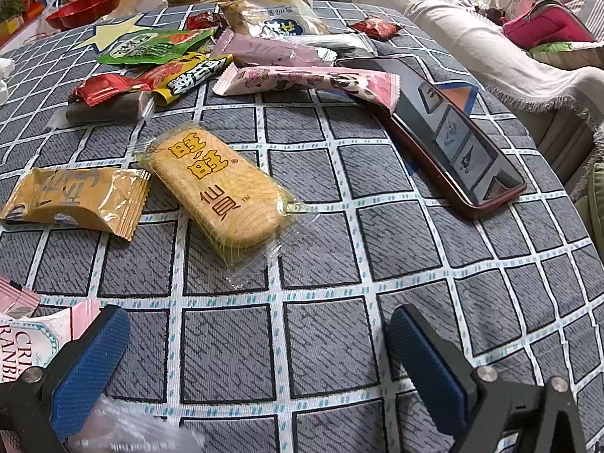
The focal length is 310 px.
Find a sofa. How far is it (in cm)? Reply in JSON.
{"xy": [469, 35], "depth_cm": 76.8}
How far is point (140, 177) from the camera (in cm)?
15.0
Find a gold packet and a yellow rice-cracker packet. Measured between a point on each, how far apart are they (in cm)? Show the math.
Gold packet: pixel (75, 199), depth ~ 13.5 cm
Yellow rice-cracker packet: pixel (215, 191), depth ~ 13.4 cm
Gap across the image ~ 7.3 cm
Depth gap = 13.5 - 13.4 = 0.1 cm
Distance = sqrt(gap across the image**2 + depth gap**2) = sqrt(7.3**2 + 0.1**2) = 7.3 cm
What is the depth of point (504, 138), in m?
0.180
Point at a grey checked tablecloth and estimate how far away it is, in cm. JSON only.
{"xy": [316, 380], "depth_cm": 10.0}
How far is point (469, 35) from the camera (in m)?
0.768
